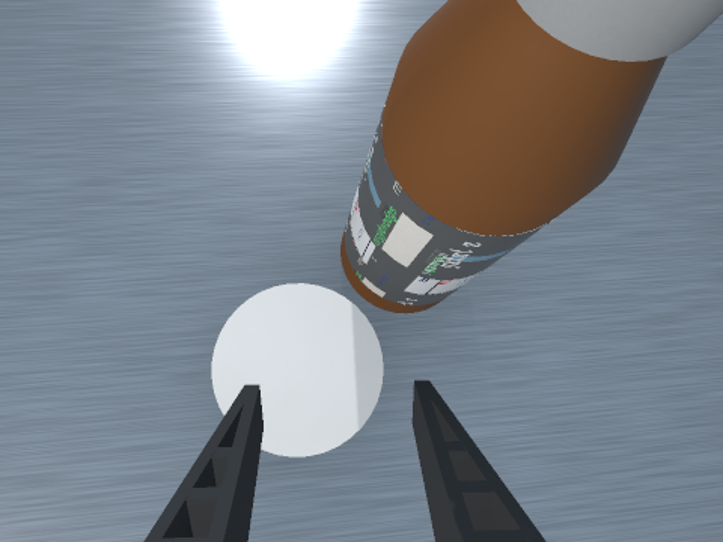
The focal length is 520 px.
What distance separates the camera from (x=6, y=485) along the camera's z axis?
158mm

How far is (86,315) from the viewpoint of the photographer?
17.5cm

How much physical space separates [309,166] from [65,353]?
4.29 inches

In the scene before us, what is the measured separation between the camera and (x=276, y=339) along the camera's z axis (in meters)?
0.158

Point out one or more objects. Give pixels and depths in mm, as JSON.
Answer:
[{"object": "bottle", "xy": [500, 133], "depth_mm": 84}, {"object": "cap", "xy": [300, 366], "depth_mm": 157}]

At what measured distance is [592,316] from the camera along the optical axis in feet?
0.660

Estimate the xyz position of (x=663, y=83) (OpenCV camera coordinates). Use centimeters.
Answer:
(13.0, -8.1, 23.5)

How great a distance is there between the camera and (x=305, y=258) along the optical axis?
191 mm

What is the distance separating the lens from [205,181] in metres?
0.194

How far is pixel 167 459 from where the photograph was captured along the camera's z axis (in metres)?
0.167

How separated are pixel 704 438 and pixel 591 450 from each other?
0.043 metres

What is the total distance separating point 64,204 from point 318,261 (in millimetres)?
95

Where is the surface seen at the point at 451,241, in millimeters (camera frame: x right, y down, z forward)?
(19, -6, 116)

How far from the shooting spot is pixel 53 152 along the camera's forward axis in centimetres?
18.8

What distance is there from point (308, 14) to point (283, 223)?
0.310ft
